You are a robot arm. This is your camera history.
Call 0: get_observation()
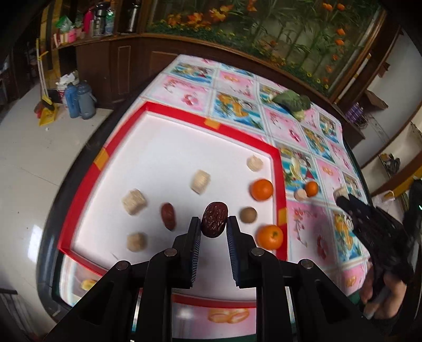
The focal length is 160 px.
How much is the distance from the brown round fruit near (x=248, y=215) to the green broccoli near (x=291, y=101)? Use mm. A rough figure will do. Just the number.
442
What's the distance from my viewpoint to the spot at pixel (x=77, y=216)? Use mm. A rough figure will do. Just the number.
135
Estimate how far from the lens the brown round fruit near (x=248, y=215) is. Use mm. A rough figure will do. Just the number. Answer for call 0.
200
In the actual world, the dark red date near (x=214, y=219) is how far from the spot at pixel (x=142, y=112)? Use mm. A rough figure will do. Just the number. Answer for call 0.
235
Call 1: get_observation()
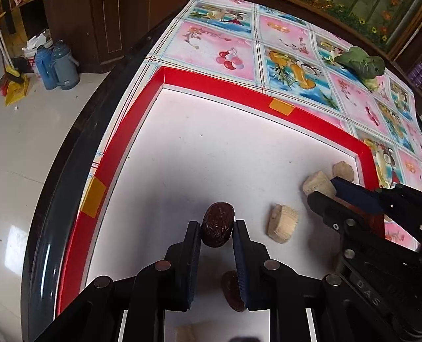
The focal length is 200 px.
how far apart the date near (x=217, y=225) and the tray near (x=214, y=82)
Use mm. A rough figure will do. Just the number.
135
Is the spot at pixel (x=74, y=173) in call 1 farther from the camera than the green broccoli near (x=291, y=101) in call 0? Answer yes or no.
no
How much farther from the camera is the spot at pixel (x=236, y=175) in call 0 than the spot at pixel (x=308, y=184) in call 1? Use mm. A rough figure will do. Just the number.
89
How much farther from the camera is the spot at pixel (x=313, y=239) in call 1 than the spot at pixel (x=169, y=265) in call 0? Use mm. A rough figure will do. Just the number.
88
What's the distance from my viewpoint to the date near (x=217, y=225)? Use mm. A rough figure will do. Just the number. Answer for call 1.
113
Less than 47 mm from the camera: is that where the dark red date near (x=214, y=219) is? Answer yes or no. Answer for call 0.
no
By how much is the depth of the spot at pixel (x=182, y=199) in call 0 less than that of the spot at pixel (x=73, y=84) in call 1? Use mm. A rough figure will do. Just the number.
885
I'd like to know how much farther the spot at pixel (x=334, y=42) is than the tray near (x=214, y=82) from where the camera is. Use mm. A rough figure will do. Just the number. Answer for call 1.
185
